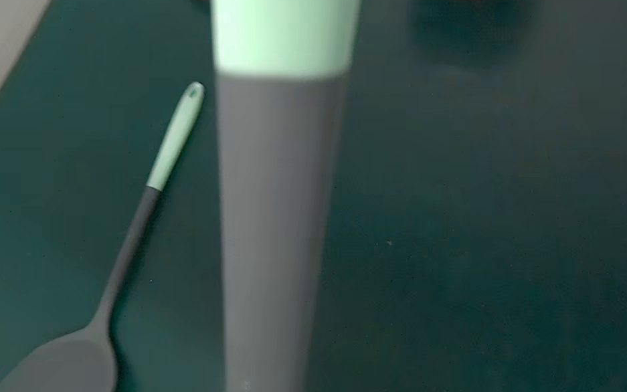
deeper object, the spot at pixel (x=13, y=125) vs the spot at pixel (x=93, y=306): the spot at pixel (x=13, y=125)
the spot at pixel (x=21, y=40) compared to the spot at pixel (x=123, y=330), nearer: the spot at pixel (x=123, y=330)
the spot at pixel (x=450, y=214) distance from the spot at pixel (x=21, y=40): 0.524 metres
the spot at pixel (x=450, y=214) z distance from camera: 0.345 metres
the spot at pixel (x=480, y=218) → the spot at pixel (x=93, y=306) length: 0.318 metres
